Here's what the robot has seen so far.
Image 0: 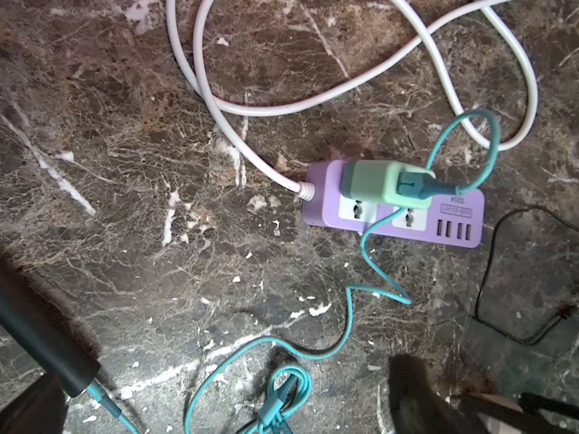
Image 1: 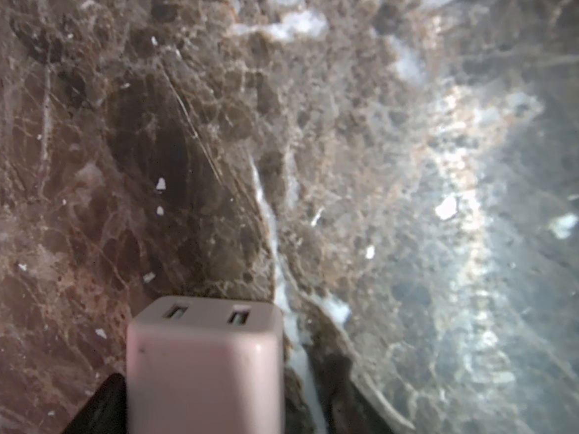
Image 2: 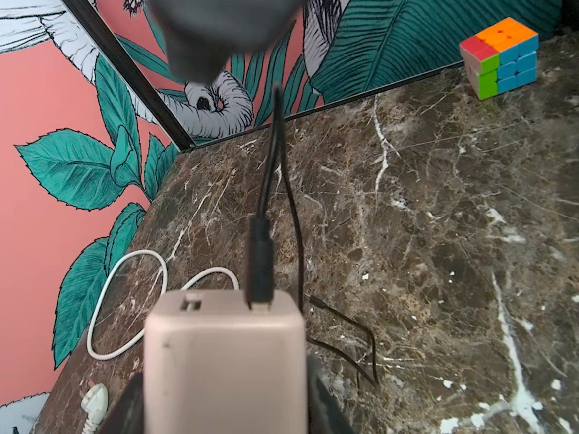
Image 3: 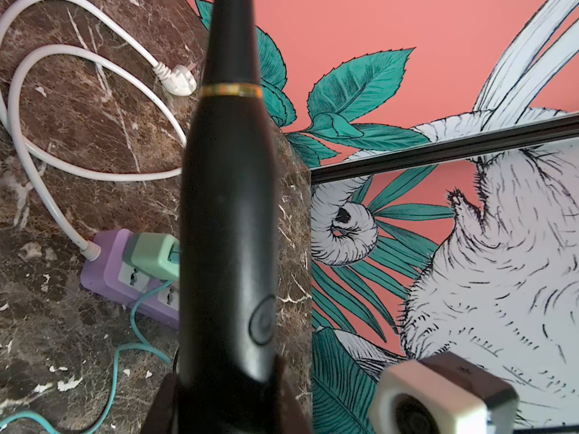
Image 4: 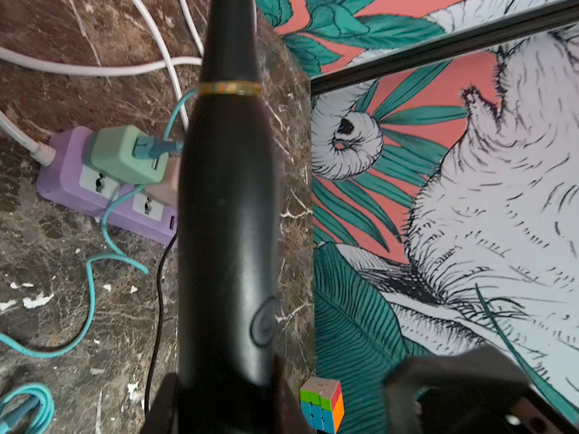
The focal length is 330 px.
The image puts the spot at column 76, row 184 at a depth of 208 millimetres.
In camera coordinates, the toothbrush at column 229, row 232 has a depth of 66 millimetres.
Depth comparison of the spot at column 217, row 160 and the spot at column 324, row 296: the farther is the spot at column 324, row 296.
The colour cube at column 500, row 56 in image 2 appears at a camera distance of 431 millimetres.
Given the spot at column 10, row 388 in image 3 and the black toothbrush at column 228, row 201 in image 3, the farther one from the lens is the spot at column 10, row 388 in image 3.
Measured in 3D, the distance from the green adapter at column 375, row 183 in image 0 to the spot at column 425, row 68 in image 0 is 169 millimetres.
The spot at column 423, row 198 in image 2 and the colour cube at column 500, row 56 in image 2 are 175 millimetres apart.
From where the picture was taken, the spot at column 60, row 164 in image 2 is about 571 millimetres away.
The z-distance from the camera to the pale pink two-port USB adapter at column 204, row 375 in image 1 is 80 millimetres.
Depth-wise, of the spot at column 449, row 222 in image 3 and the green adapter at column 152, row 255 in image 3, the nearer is the green adapter at column 152, row 255 in image 3.
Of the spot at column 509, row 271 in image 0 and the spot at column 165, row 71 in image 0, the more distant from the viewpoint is the spot at column 509, row 271 in image 0.
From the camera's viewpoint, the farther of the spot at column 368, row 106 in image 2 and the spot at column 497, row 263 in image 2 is the spot at column 368, row 106 in image 2.
